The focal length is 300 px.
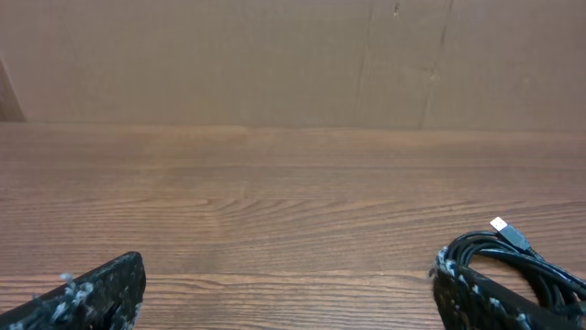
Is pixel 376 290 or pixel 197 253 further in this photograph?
pixel 197 253

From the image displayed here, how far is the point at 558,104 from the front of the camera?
630 millimetres

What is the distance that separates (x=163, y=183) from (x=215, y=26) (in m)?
0.297

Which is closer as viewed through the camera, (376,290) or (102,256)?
(376,290)

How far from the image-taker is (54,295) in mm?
65

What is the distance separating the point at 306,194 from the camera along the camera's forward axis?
0.418 metres

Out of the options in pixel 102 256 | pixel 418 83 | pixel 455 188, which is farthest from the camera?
pixel 418 83

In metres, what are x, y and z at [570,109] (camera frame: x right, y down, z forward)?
(0.600, -0.119, 0.637)

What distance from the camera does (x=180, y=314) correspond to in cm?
25.7

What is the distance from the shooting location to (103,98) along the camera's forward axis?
1.940 feet

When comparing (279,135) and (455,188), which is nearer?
(455,188)

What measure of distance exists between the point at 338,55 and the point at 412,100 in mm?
185

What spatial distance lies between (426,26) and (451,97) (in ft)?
0.519

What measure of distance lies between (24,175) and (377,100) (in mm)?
612

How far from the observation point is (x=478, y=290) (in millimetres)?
74

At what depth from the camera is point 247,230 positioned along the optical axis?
1.157ft

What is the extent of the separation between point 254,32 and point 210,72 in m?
0.113

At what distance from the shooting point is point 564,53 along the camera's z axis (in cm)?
57.8

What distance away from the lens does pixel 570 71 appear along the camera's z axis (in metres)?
0.595

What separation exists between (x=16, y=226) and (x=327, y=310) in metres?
0.363

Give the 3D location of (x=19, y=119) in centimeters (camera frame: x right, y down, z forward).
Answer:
(-56.1, -9.4, 60.8)

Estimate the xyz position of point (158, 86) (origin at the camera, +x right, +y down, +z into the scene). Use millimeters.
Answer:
(-264, -153, 582)

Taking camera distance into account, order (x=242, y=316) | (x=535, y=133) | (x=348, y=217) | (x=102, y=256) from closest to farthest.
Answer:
1. (x=242, y=316)
2. (x=102, y=256)
3. (x=348, y=217)
4. (x=535, y=133)
